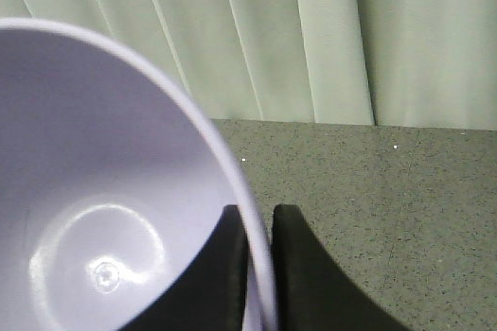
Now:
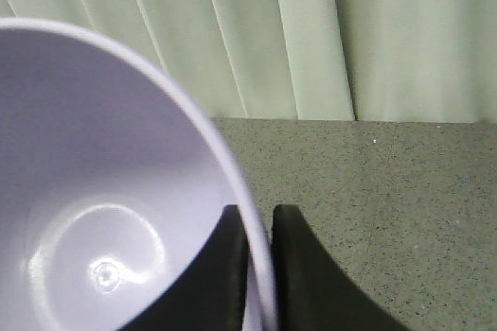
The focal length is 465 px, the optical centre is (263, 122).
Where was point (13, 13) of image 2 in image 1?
[27, 12]
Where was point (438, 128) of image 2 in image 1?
[462, 135]
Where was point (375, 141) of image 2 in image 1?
[396, 147]
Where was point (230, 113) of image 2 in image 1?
[246, 115]
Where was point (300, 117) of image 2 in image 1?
[318, 121]
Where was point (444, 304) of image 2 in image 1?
[471, 324]
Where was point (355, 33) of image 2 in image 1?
[377, 35]
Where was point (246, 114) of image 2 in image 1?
[262, 117]
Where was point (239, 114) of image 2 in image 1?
[254, 117]
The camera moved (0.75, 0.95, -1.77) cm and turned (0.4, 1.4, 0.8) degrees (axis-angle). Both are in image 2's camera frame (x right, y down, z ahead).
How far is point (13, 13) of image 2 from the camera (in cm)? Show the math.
Same point in image 1: (27, 12)
Lens distortion: small
Corrected for the turn = (27, 12) rotated by (-0.4, -1.4, -0.8) degrees = (11, 17)
Shift in y = 17 - 13 = 4 px, too small to triangulate
Depth ~ 83.7 cm
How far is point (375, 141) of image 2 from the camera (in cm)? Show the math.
Same point in image 1: (396, 147)
Lens distortion: small
Corrected for the turn = (396, 147) rotated by (-0.4, -1.4, -0.8) degrees = (384, 148)
Shift in x = 384 - 375 = 9 px, too small to triangulate
Depth ~ 67.8 cm
